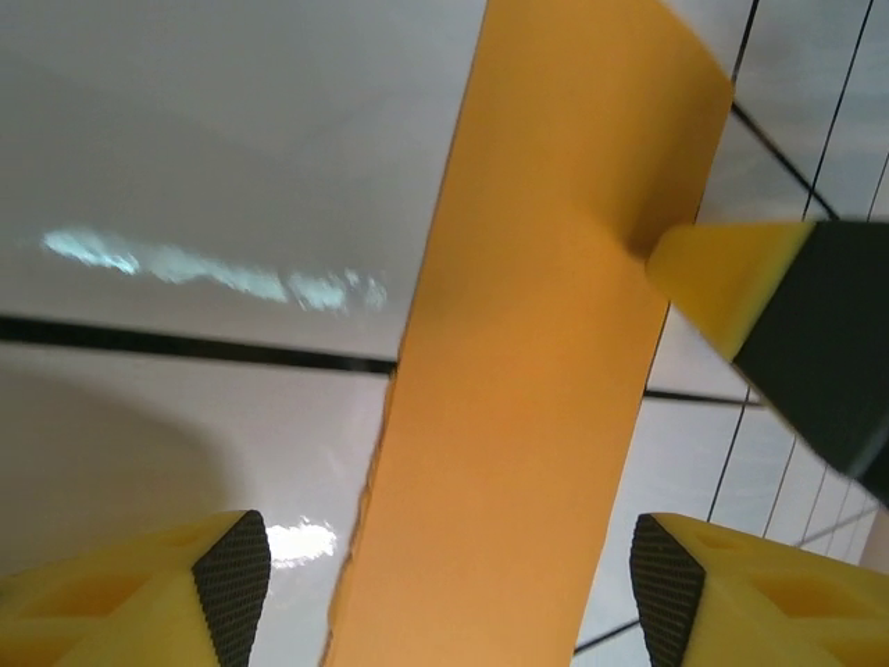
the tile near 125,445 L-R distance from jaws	left: 0.05 metres
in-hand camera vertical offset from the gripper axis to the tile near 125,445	up: 0.02 metres
